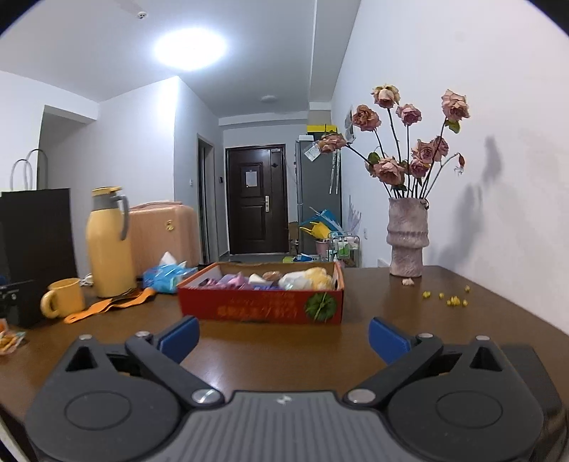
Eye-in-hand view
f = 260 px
Input: Where along the depth axis is point (324, 112), counting from the camera (feet)? A rough figure will do. Answer in JSON.
Output: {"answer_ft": 12}
Input: Point (129, 194) to point (98, 328), how far (feet)? A rough figure will do. Answer in JSON.
Output: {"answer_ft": 10}
Input: Does the camera see point (370, 81) from a shorter distance than point (455, 265)? Answer in JSON.
Output: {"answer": false}
Input: What's the depth to point (129, 194) (feet)? A rough figure will do. Answer in JSON.
Output: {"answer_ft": 9}
Input: Please tell me the depth of point (262, 162) as seen from the camera. (in feet) A rough figure will do. Answer in JSON.
Output: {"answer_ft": 16}
